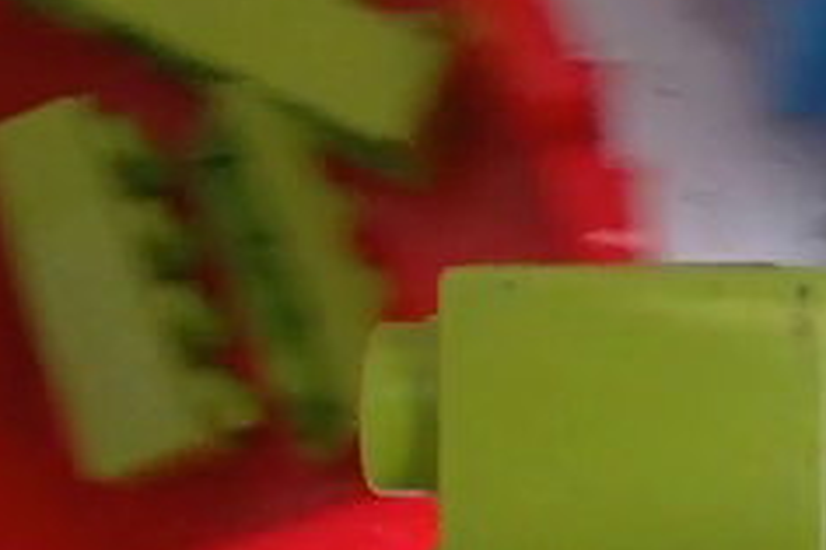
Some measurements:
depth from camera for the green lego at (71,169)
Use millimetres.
227 millimetres
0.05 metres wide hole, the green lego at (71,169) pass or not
Yep
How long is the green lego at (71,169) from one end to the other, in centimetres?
6.4 centimetres
